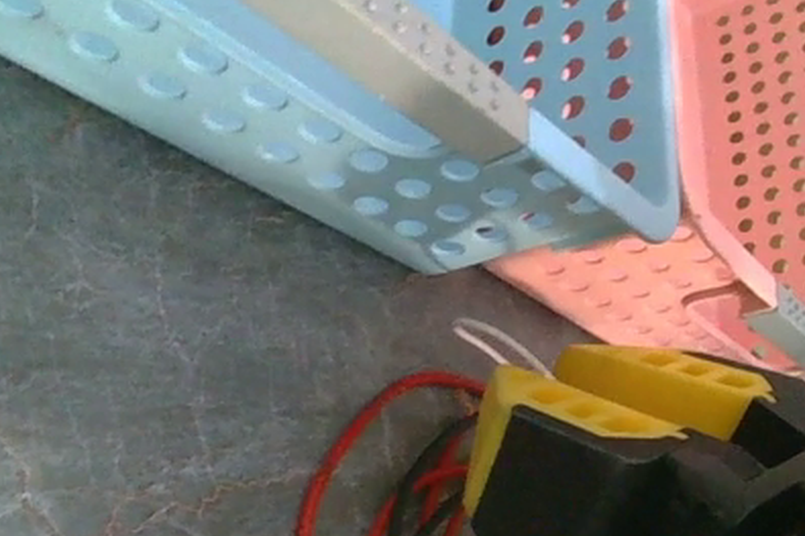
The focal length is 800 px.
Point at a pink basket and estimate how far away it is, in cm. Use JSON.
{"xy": [767, 127], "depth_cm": 45.4}
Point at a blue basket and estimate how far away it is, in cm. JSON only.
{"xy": [445, 88], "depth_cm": 14.3}
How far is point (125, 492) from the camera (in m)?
0.164
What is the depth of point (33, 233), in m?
0.161
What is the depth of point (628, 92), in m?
0.229
